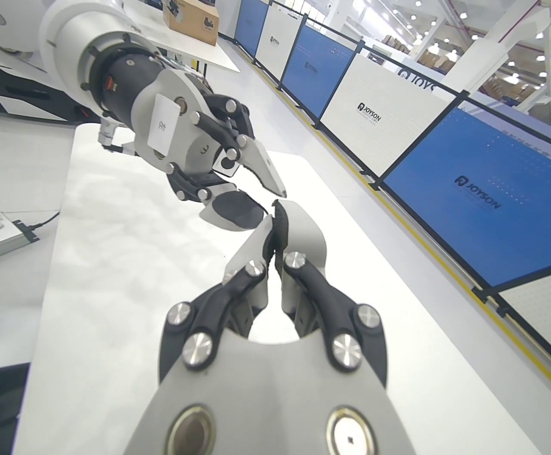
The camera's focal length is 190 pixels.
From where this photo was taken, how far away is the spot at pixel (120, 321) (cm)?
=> 21.0 cm.
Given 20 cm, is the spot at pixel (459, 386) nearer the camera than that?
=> No.
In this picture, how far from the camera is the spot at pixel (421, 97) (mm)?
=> 1886 mm.
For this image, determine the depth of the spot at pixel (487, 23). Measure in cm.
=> 260.6 cm.
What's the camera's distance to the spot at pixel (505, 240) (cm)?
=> 146.3 cm.
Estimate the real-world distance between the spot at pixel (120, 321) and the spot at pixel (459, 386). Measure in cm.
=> 50.9 cm.
